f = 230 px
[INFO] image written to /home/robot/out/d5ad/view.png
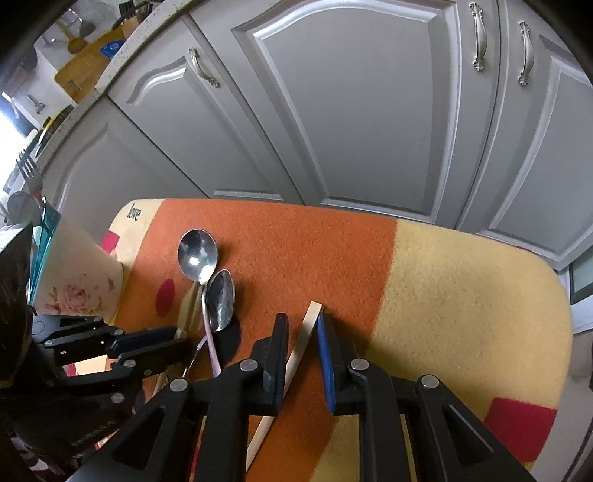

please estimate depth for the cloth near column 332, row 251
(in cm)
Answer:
14
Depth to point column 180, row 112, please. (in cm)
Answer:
46
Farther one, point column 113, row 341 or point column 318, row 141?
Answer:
point column 318, row 141
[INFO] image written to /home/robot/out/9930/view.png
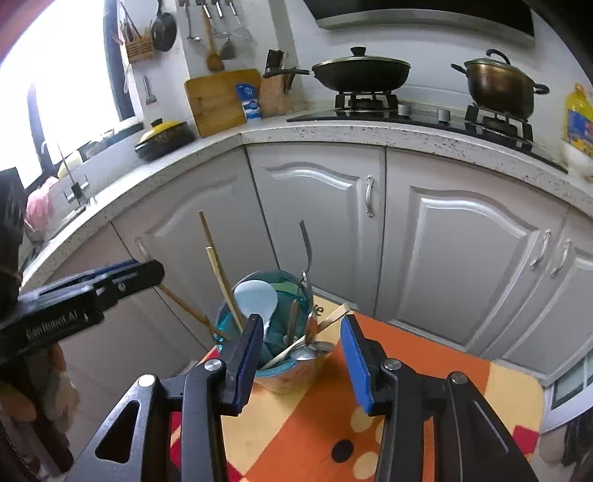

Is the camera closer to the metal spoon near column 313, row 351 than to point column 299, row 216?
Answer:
Yes.
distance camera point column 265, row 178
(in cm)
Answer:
73
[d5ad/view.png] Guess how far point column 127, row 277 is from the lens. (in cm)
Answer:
22
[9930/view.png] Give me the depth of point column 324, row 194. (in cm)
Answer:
62
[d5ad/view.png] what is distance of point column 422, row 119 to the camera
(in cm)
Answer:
29
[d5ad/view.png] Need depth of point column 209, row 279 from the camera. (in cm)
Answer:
17
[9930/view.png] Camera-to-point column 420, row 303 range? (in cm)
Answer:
61
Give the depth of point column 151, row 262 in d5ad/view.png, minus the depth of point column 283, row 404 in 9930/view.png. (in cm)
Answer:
-5
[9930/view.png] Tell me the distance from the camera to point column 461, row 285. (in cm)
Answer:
48
